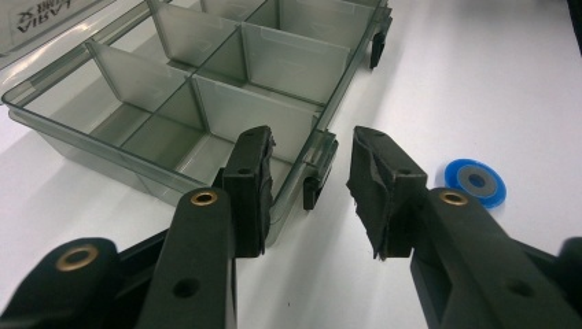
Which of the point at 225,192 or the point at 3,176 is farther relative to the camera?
the point at 3,176

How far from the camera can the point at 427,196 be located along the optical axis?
68 mm

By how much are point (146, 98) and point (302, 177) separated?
10.9cm

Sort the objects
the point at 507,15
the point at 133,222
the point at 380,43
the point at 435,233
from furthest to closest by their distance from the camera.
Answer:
the point at 507,15
the point at 380,43
the point at 133,222
the point at 435,233

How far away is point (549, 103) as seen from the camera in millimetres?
195

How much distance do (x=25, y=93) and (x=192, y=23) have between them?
9.2 cm

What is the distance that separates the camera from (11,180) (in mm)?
151

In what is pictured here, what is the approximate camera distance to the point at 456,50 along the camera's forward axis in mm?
228

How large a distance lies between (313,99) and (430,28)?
5.46 inches

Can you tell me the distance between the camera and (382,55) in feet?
0.728

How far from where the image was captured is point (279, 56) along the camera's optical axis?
0.561 feet

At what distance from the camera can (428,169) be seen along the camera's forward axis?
161 mm

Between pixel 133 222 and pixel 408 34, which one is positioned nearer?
pixel 133 222

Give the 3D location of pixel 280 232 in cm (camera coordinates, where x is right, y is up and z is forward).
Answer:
(-0.5, -3.1, 13.9)

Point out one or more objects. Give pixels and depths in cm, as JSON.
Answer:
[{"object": "black latch", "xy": [312, 192], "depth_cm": 12.7}]

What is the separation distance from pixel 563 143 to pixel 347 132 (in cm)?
12.7

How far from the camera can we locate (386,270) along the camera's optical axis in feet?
0.424

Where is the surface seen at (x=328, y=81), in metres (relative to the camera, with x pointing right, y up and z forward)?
(0.022, 0.048, 0.171)
